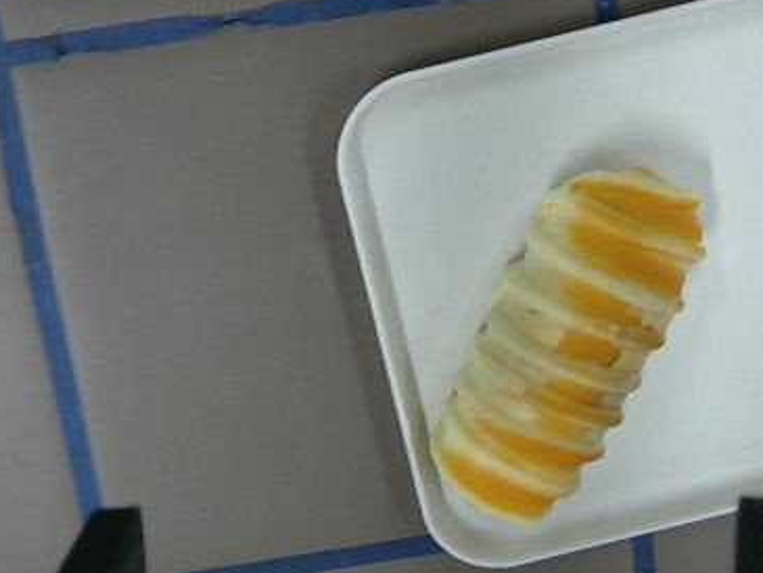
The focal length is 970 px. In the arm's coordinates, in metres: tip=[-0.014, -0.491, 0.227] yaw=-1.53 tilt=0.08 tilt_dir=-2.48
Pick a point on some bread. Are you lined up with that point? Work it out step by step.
Bread: at (588, 300)
Going straight down, the gripper lands at: (365, 214)
Gap right in the image ≈ 0.080 m
Gap up in the image ≈ -0.027 m
Image right, in the arm's axes = (cos(yaw), sin(yaw)) = (cos(-1.53), sin(-1.53)) = (0.041, -0.999)
Image up, in the arm's axes = (-sin(yaw), cos(yaw)) = (0.999, 0.041)
Move = gap right · image right + gap up · image up = 0.080 · (0.041, -0.999) + (-0.027) · (0.999, 0.041) = (-0.024, -0.081) m
New position = tip + move = (-0.014, -0.491) + (-0.024, -0.081) = (-0.038, -0.572) m
Distance to move = √((-0.024)² + (-0.081)²) = 0.084 m
Lined up (within 0.02 m)? 0.084 ≥ 0.02, so no
